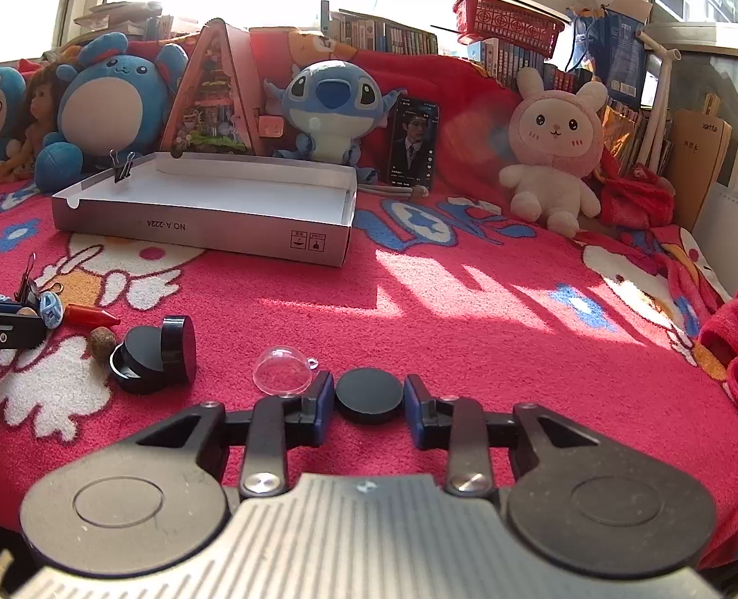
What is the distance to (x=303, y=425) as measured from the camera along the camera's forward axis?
0.10 m

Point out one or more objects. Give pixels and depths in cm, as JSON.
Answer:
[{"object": "black round lid", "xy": [369, 395], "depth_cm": 14.7}, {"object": "red cartoon blanket", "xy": [468, 296], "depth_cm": 26.7}, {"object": "empty white box", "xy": [205, 220], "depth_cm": 25.2}]

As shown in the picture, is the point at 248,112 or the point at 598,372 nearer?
the point at 598,372

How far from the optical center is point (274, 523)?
4.6 centimetres

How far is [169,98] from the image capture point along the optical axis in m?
0.44

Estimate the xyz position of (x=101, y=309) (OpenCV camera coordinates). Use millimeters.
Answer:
(-156, 7, 166)

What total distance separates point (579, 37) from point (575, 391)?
746mm

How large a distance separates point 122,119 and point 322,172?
32.7cm

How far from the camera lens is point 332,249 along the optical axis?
0.27 m

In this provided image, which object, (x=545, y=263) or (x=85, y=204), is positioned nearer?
(x=85, y=204)

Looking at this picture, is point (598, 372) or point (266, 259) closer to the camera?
point (598, 372)

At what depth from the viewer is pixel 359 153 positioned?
1.623 ft

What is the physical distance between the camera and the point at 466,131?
547 mm

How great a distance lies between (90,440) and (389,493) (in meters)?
0.14

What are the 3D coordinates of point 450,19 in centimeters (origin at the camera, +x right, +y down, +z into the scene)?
(17.4, -59.8, 57.3)

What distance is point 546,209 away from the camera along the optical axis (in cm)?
49.1

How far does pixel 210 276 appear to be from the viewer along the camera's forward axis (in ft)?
0.78

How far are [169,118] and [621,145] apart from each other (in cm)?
79.0
